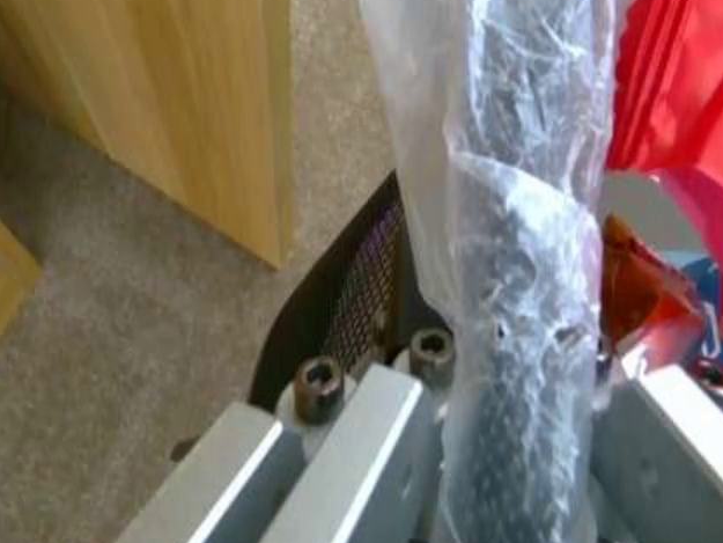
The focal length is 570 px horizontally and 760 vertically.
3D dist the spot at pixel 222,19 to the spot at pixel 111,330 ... 264 millimeters.
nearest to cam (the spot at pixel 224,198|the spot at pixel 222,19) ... The spot at pixel 222,19.
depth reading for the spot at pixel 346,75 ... 556 millimeters.
